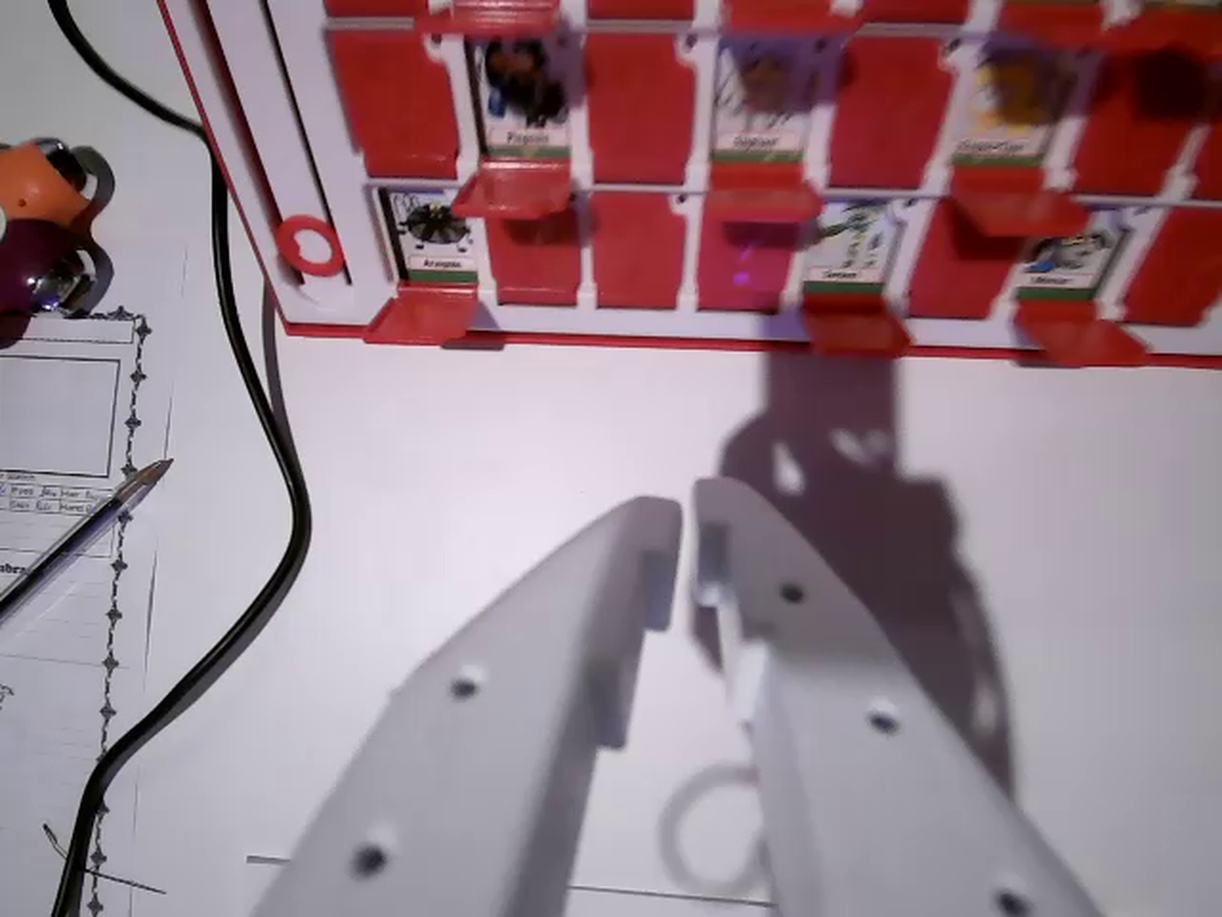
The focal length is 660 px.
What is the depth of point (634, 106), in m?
0.173
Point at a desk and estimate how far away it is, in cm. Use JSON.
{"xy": [478, 440], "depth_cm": 22.7}
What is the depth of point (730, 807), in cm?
20.9
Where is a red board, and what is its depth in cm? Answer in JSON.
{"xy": [631, 134], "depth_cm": 17.7}
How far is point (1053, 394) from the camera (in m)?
0.218
